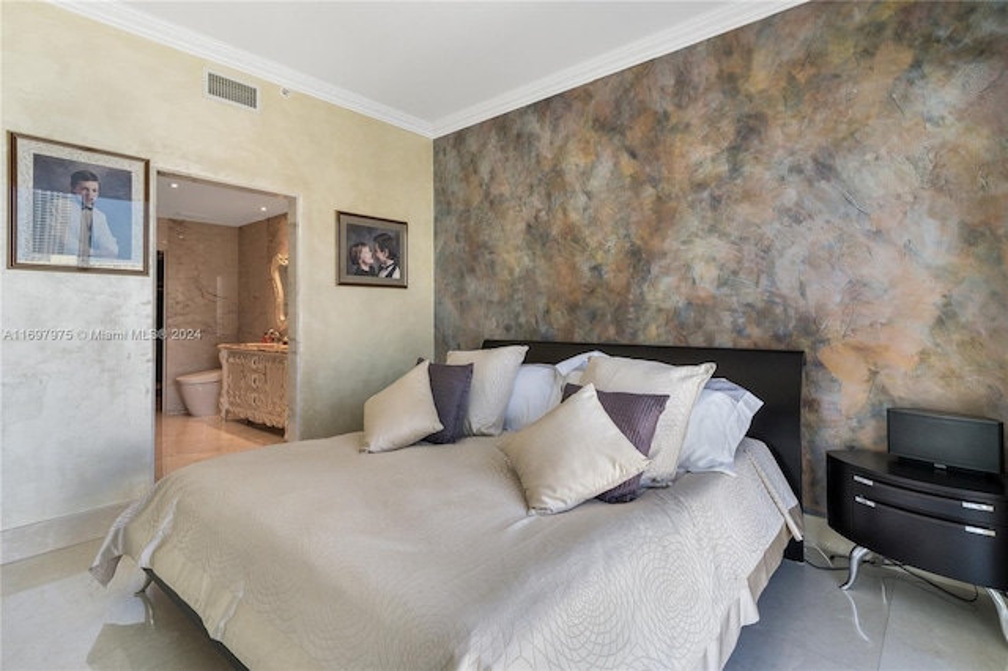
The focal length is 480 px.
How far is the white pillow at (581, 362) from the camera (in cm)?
292.2
